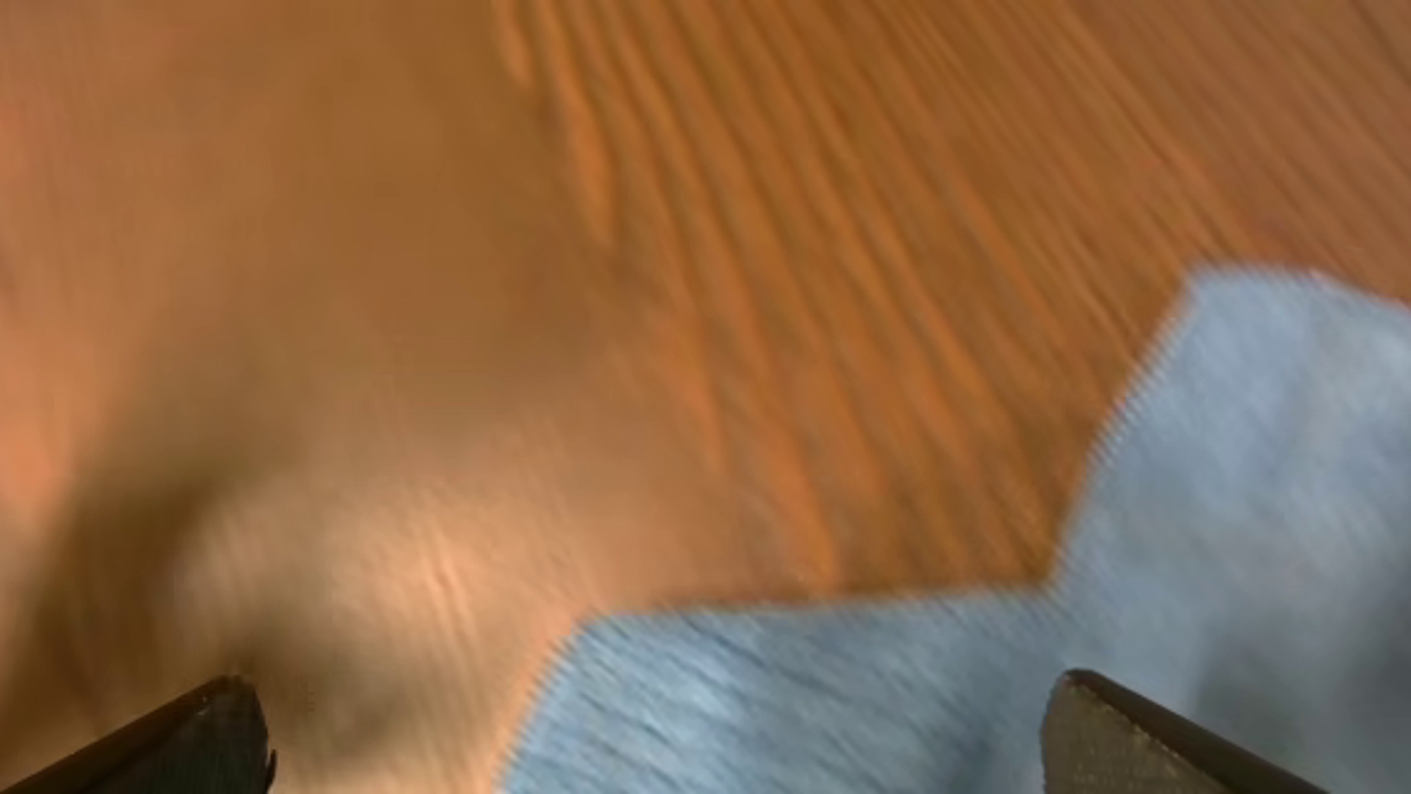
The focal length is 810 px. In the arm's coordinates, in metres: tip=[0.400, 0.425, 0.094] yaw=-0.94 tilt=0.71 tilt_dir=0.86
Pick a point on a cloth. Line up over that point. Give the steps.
Cloth: pixel (779, 748)
Spot straight below the gripper: (723, 700)
Error right in the picture ≈ 0.012 m
Error up in the picture ≈ -0.010 m
Picture right, in the arm's axes = (cos(yaw), sin(yaw)) = (cos(-0.94), sin(-0.94)) = (0.590, -0.808)
Picture up, in the arm's axes = (-sin(yaw), cos(yaw)) = (0.808, 0.590)
Move = error right * picture right + error up * picture up = 0.012 * (0.590, -0.808) + (-0.010) * (0.808, 0.590) = (-0.001, -0.016) m
Target = tip + move = (0.400, 0.425) + (-0.001, -0.016) = (0.399, 0.409) m
Distance to move = sqrt((-0.001)^2 + (-0.016)^2) = 0.016 m
Already lined up (within 0.02 m)? 0.016 < 0.02, so yes
